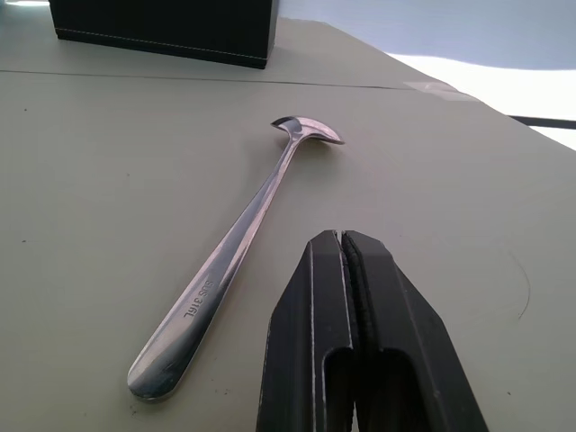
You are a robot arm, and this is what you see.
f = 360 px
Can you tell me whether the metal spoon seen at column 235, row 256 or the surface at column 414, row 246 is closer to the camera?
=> The metal spoon seen at column 235, row 256
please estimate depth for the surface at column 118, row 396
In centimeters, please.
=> Approx. 8.1 centimeters
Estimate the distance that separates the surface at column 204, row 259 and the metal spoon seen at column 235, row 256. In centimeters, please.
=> Approx. 1.0 centimeters
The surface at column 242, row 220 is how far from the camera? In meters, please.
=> Approx. 0.136 meters
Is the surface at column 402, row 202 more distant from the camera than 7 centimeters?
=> Yes
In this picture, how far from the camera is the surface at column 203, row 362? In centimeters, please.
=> Approx. 9.1 centimeters
